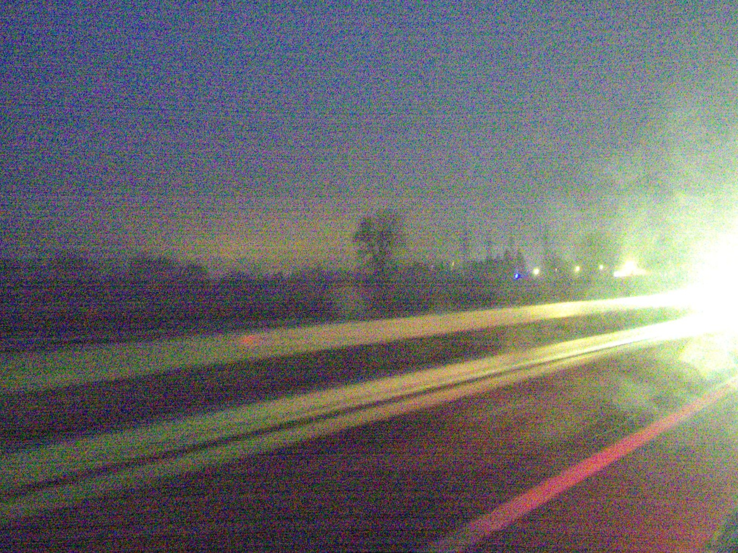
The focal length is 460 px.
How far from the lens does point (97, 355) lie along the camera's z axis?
6.00 metres

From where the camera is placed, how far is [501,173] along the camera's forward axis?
2554 millimetres

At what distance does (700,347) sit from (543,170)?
762 centimetres

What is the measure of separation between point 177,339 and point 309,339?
2.14 m

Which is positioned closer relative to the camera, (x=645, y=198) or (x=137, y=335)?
(x=645, y=198)

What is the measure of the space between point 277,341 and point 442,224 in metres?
5.54

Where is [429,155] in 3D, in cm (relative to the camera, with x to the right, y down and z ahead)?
(31, -61, 237)

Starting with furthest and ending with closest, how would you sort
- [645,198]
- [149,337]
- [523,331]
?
[523,331], [149,337], [645,198]

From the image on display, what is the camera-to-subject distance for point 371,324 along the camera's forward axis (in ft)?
29.5

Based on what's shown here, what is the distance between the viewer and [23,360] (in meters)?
5.65

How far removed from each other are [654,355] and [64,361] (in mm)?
8557

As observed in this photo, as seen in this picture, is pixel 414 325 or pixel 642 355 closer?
pixel 642 355

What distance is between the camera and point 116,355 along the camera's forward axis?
6095 mm

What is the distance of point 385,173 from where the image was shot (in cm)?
234

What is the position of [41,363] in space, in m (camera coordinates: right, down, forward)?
(-3.87, 0.99, 5.62)

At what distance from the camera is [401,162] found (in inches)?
104

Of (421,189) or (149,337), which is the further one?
(149,337)

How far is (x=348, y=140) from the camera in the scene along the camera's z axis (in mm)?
2033

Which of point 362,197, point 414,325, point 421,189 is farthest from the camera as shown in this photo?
point 414,325

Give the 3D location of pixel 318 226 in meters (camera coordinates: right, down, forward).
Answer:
(-0.20, -0.19, 1.83)

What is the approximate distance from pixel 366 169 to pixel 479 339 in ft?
24.6

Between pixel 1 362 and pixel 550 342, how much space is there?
8805mm

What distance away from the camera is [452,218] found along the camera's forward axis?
8.12ft
